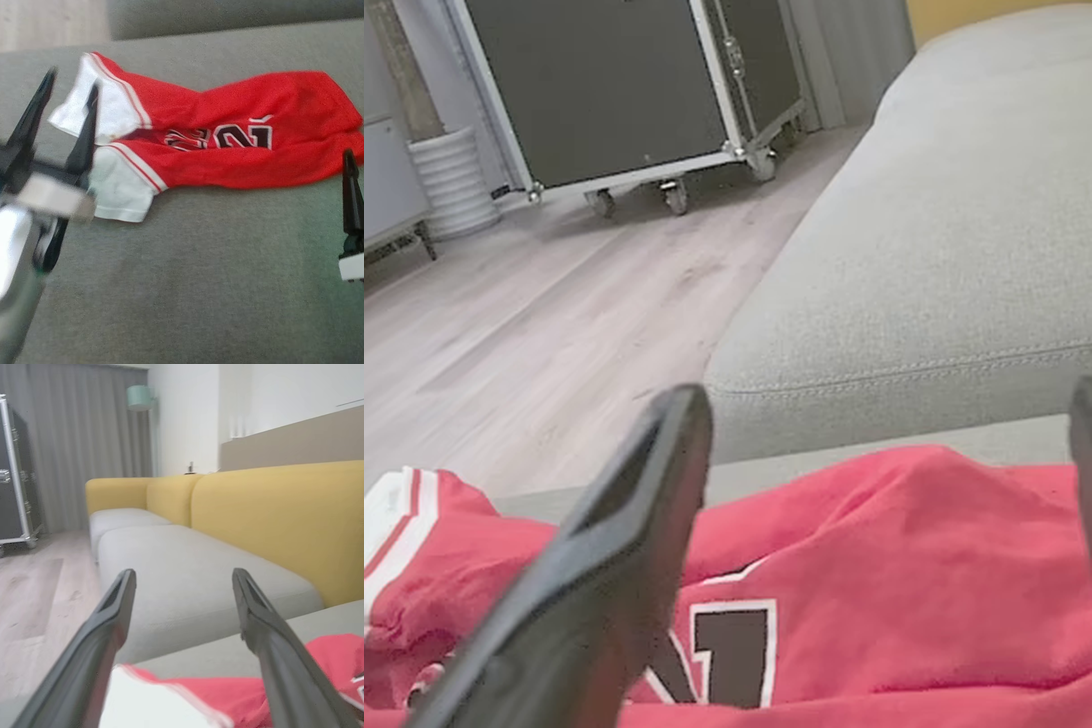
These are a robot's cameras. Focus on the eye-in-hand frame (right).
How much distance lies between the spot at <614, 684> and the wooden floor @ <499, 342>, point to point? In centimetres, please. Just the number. 205.9
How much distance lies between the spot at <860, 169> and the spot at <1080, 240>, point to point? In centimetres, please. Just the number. 49.2
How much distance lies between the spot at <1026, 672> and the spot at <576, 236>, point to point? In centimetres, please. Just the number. 279.6
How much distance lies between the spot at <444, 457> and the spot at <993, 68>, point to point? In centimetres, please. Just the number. 117.2
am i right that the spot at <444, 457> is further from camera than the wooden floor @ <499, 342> No
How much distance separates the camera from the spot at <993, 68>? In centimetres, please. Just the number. 155.2
